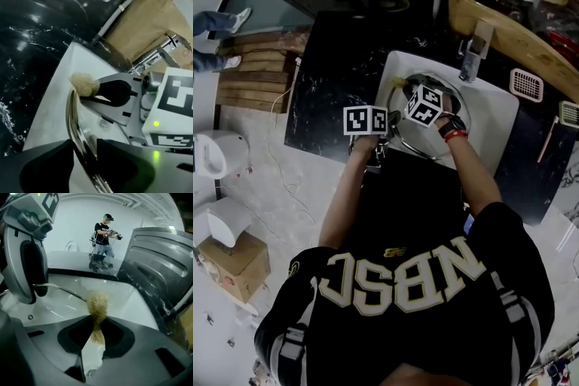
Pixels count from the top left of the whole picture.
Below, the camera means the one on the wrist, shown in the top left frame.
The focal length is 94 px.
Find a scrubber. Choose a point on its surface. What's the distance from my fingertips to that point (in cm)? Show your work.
Where the fingertips would meet: pixel (90, 137), depth ≈ 11.0 cm
Scrubber: pixel (85, 84), depth ≈ 15.2 cm
Ahead = object depth − fingertip depth = 15.2 − 11.0 = 4.2 cm
Right of the fingertips ≈ -0.6 cm
Down from the fingertips ≈ -7.0 cm
Straight-line distance = √(ahead² + right² + down²) = √(4.2² + (-0.6)² + (-7.0)²) = 8.2 cm
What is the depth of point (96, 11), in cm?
29.6
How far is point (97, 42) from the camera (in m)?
0.228
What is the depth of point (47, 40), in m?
0.121
